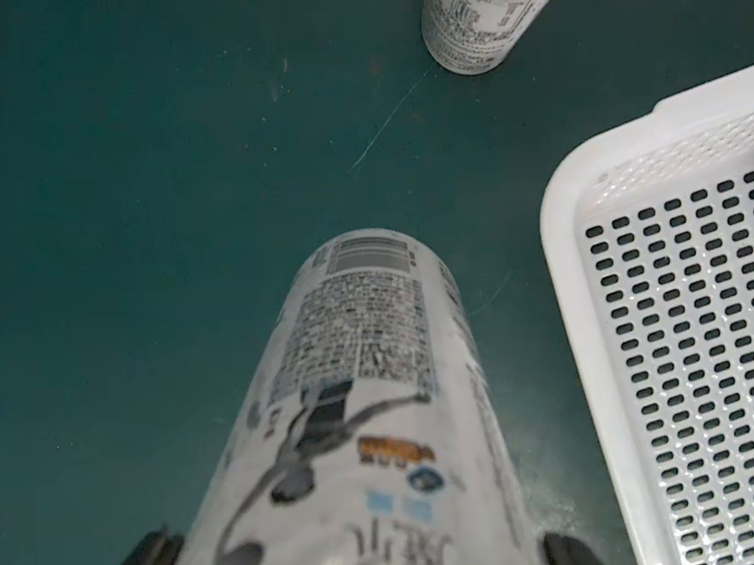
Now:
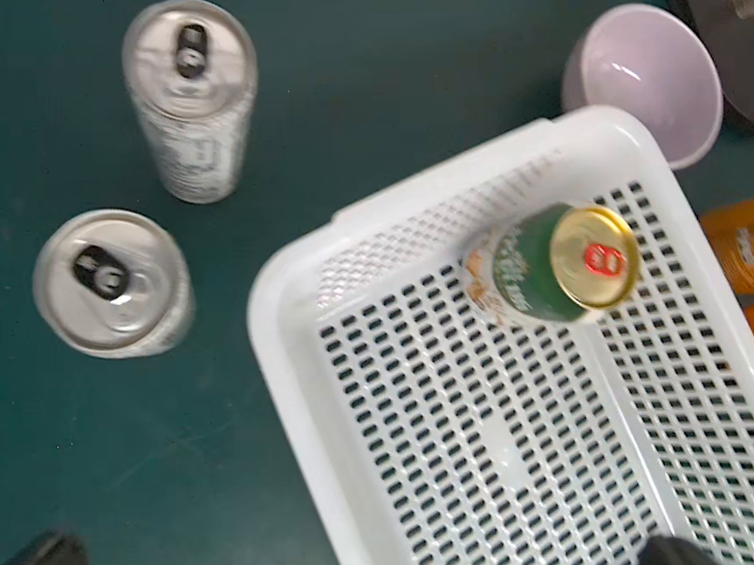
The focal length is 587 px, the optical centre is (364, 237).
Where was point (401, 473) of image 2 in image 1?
[659, 395]
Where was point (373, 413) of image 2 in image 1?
[635, 327]
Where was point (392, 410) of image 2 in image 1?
[658, 327]
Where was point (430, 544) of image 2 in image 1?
[682, 473]
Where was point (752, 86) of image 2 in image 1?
out of view
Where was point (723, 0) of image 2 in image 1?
out of view
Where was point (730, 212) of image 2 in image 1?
out of view
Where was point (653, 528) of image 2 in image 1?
out of view
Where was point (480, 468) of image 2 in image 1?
out of view
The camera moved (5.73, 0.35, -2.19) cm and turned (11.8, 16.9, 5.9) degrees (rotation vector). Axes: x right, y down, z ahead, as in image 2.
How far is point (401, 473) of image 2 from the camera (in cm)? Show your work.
Match in image 1: (659, 395)
Lens distortion: small, but non-square pixels can throw off triangulation
Depth ≈ 38.1 cm
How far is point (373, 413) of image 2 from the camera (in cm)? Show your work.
Match in image 1: (635, 327)
Lens distortion: small, but non-square pixels can throw off triangulation
Depth ≈ 38.3 cm
